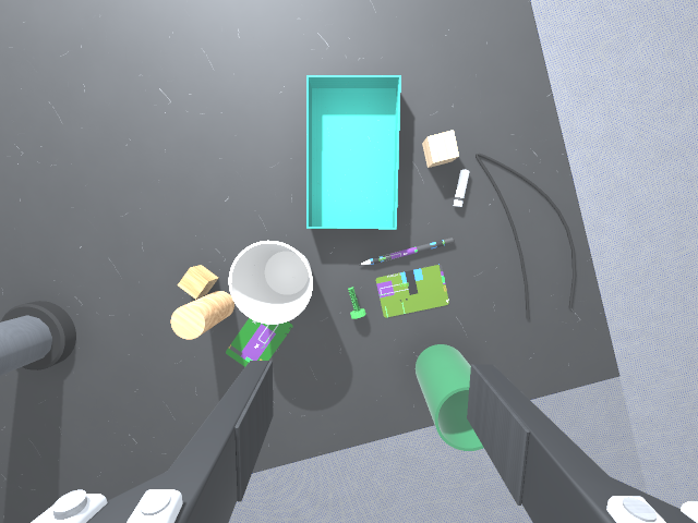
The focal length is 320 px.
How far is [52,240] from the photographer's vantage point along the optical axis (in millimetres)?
426

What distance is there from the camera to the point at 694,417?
4.442 ft

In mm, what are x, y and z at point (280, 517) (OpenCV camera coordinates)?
(-311, 1166, 1470)

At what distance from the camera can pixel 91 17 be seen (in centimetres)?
39.5

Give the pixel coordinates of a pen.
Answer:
[409, 251]

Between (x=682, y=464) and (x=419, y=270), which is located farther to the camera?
(x=682, y=464)

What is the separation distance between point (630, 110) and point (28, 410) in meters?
1.893

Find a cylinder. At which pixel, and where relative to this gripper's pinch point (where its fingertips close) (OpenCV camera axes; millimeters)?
(202, 314), offset (-165, 8, 224)

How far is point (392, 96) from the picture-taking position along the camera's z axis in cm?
38.9

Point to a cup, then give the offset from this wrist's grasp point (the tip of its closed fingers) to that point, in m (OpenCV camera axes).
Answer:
(271, 282), offset (-0.109, -0.021, 0.297)

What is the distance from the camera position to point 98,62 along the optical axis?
1.313ft

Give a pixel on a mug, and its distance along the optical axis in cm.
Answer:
(442, 382), 33.3 cm

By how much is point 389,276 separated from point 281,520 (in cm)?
161.2

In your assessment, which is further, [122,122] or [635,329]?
[635,329]

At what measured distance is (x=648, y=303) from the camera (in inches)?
51.61

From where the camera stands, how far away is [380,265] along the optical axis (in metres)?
0.414

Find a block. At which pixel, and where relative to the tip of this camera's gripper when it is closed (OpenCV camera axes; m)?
[441, 148], offset (0.097, -0.177, 0.247)

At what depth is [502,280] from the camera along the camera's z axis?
41.1 centimetres

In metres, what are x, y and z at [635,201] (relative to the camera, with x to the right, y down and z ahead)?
(1.129, -0.239, 1.271)

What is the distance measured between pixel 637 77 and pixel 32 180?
180.8 centimetres

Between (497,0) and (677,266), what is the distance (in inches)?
59.04

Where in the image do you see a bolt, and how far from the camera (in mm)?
(356,305), 408 mm

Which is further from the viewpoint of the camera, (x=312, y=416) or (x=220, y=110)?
(x=312, y=416)
